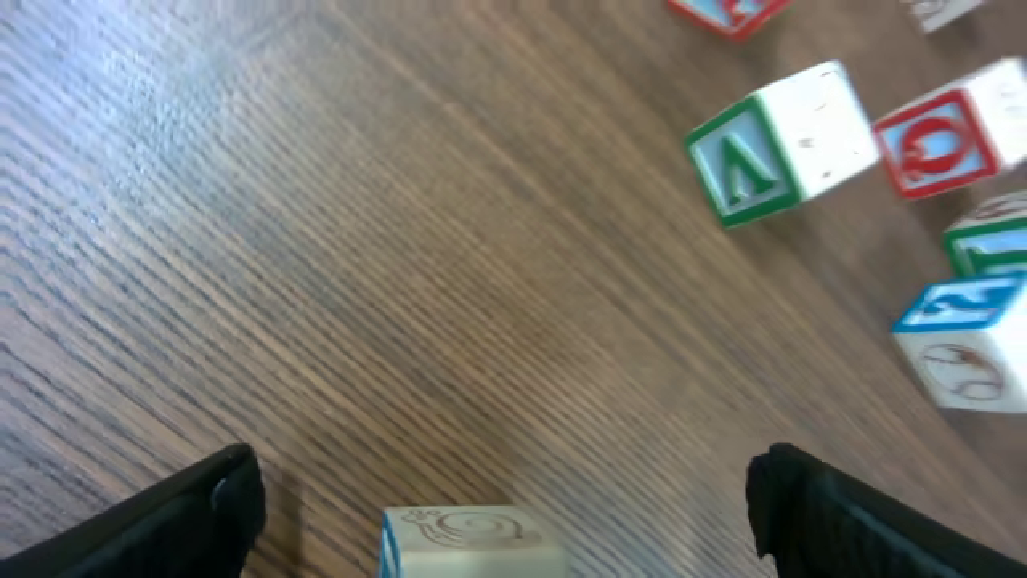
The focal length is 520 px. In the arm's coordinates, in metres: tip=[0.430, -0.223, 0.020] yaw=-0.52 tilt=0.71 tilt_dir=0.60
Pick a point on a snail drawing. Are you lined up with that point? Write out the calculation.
Snail drawing: pixel (474, 543)
Spot straight below the gripper: (471, 454)
Error right in the picture ≈ -0.006 m
Error up in the picture ≈ -0.012 m
Picture right, in the arm's axes = (cos(yaw), sin(yaw)) = (cos(-0.52), sin(-0.52)) = (0.868, -0.497)
Picture up, in the arm's axes = (-sin(yaw), cos(yaw)) = (0.497, 0.868)
Move = error right × picture right + error up × picture up = -0.006 × (0.868, -0.497) + (-0.012) × (0.497, 0.868) = (-0.011, -0.007) m
New position = tip + move = (0.430, -0.223) + (-0.011, -0.007) = (0.419, -0.230) m
Distance to move = √((-0.011)² + (-0.007)²) = 0.013 m
Lined up (within 0.02 m)? 0.013 < 0.02, so yes
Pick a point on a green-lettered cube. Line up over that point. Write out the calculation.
Green-lettered cube: pixel (783, 143)
Spot straight below the gripper: (471, 454)
Error right in the picture ≈ 0.068 m
Error up in the picture ≈ 0.073 m
Picture right, in the arm's axes = (cos(yaw), sin(yaw)) = (cos(-0.52), sin(-0.52)) = (0.868, -0.497)
Picture up, in the arm's axes = (-sin(yaw), cos(yaw)) = (0.497, 0.868)
Move = error right × picture right + error up × picture up = 0.068 × (0.868, -0.497) + 0.073 × (0.497, 0.868) = (0.095, 0.030) m
New position = tip + move = (0.430, -0.223) + (0.095, 0.030) = (0.525, -0.193) m
Distance to move = √(0.095² + 0.030²) = 0.100 m
Already lined up (within 0.02 m)? 0.100 ≥ 0.02, so no
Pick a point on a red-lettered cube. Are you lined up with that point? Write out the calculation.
Red-lettered cube: pixel (947, 137)
Spot straight below the gripper: (471, 454)
Error right in the picture ≈ 0.145 m
Error up in the picture ≈ 0.092 m
Picture right, in the arm's axes = (cos(yaw), sin(yaw)) = (cos(-0.52), sin(-0.52)) = (0.868, -0.497)
Picture up, in the arm's axes = (-sin(yaw), cos(yaw)) = (0.497, 0.868)
Move = error right × picture right + error up × picture up = 0.145 × (0.868, -0.497) + 0.092 × (0.497, 0.868) = (0.172, 0.008) m
New position = tip + move = (0.430, -0.223) + (0.172, 0.008) = (0.602, -0.215) m
Distance to move = √(0.172² + 0.008²) = 0.172 m
Lined up (within 0.02 m)? 0.172 ≥ 0.02, so no
